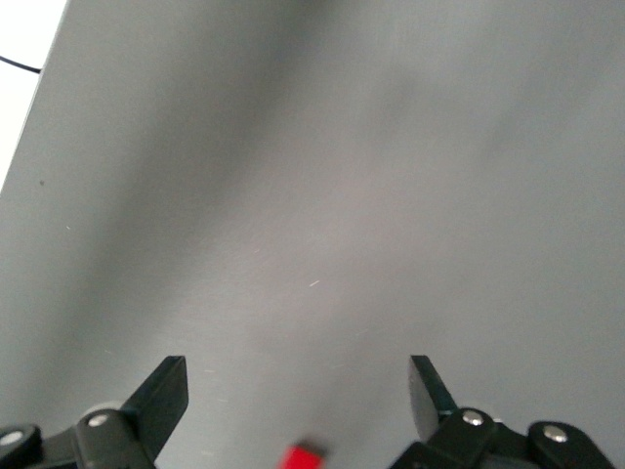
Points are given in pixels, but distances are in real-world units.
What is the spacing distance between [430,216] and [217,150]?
20.5 centimetres

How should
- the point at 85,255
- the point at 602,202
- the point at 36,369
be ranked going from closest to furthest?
the point at 602,202 < the point at 85,255 < the point at 36,369

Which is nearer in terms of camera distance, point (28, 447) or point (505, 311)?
point (28, 447)

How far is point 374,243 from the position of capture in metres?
0.358

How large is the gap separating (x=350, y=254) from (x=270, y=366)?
0.145m

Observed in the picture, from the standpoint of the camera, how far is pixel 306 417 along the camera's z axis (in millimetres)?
401

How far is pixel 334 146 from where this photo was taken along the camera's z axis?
1.115ft

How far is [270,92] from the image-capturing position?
33.2 cm

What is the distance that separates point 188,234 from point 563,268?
0.359m

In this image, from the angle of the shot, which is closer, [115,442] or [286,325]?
[115,442]

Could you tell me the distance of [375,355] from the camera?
1.256 feet

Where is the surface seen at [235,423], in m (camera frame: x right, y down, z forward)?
(-0.086, 0.203, 0.406)

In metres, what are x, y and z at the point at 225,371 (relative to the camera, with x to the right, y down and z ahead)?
(-0.094, 0.142, 0.393)

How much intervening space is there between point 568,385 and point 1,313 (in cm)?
58.3

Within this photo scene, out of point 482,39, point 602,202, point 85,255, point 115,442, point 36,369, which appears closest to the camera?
point 115,442

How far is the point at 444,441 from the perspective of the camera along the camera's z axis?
3.71 inches

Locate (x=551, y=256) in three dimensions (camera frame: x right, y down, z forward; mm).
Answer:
(223, 19, 354)

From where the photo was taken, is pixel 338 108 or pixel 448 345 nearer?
pixel 338 108

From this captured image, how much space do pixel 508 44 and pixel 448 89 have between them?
0.196 feet

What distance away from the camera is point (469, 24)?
1.032 feet

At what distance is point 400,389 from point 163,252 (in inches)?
10.91

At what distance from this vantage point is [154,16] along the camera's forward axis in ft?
1.058

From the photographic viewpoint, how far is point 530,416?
39.1 cm
